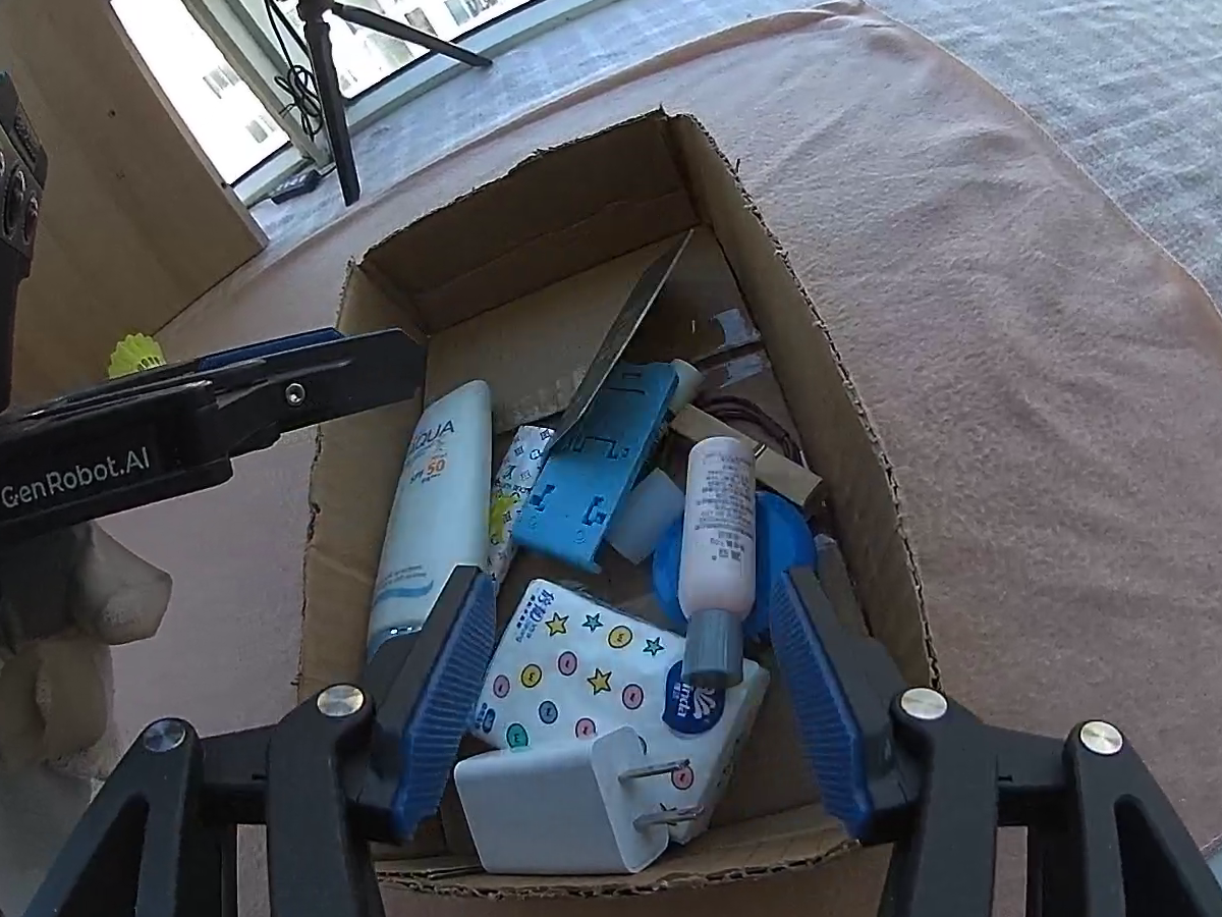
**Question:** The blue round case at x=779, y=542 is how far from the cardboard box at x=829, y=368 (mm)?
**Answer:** around 53 mm

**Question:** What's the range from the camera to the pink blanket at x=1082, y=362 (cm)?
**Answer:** around 18.7 cm

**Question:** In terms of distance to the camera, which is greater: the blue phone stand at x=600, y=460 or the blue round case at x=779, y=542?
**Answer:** the blue phone stand

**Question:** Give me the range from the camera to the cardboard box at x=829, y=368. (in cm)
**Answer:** around 15.9 cm

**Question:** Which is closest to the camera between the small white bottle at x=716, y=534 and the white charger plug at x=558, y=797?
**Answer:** the white charger plug

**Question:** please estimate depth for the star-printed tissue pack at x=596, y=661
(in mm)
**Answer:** around 162 mm

